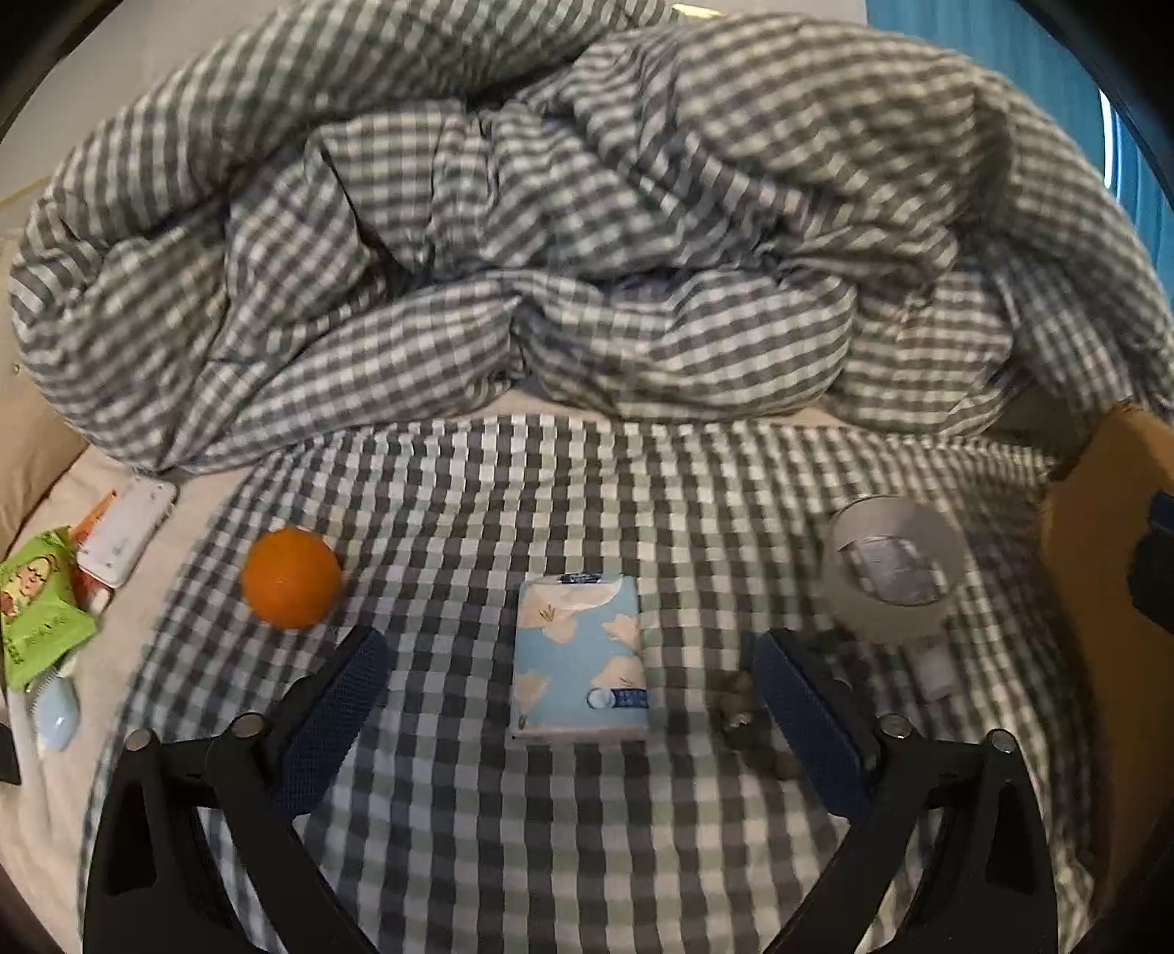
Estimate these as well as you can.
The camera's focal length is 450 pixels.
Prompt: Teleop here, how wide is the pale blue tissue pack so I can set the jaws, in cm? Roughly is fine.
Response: About 5 cm

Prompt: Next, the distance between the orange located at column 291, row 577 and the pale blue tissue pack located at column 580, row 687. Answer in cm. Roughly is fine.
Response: About 15 cm

